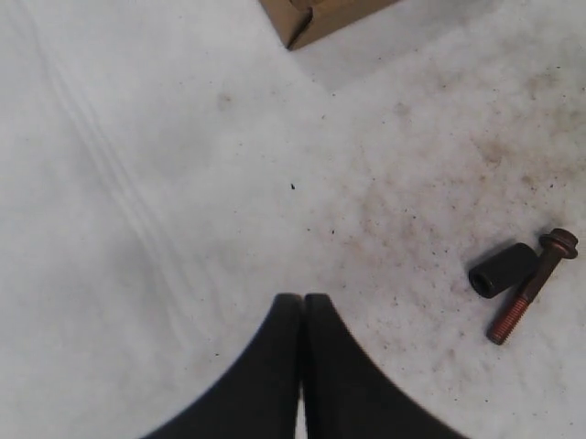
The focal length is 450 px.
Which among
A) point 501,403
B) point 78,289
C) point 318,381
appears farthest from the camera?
point 501,403

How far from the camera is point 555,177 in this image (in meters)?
0.271

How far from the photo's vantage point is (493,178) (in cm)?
25.9

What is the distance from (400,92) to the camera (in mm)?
250

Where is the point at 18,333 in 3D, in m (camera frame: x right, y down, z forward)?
(-0.114, 0.055, 0.189)

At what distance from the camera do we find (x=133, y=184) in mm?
208

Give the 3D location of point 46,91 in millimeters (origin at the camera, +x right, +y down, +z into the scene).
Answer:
(-110, -48, 203)

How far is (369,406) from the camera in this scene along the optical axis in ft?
0.225

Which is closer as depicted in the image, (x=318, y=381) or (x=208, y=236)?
(x=318, y=381)

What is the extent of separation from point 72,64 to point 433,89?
0.608 feet

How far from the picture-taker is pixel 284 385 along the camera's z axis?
0.074 metres

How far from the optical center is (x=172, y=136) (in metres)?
0.215

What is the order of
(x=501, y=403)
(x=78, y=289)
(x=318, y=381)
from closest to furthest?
(x=318, y=381) < (x=78, y=289) < (x=501, y=403)

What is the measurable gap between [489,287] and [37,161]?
0.225 metres

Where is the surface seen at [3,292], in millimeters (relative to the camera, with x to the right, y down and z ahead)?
(-121, 38, 190)

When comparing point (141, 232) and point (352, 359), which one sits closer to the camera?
point (352, 359)

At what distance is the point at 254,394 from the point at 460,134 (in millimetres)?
222

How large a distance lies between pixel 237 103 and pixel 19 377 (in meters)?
0.152

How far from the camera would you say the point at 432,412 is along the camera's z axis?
0.233 meters

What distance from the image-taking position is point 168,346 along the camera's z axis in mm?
204

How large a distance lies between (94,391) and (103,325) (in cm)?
2.8

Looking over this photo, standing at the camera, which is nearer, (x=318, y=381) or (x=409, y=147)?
(x=318, y=381)

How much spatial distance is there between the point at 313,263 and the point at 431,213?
0.073m
